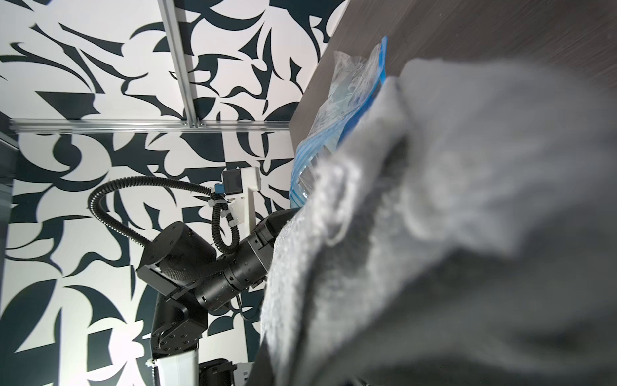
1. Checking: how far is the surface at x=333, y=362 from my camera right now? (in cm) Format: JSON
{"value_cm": 7.0}
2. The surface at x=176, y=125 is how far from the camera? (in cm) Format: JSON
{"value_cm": 85.5}
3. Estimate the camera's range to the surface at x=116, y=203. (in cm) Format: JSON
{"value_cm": 73.9}
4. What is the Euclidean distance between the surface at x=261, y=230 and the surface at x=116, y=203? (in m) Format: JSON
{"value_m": 0.770}
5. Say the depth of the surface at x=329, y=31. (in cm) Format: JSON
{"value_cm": 64.0}
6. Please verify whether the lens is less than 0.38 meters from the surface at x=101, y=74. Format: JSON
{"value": false}
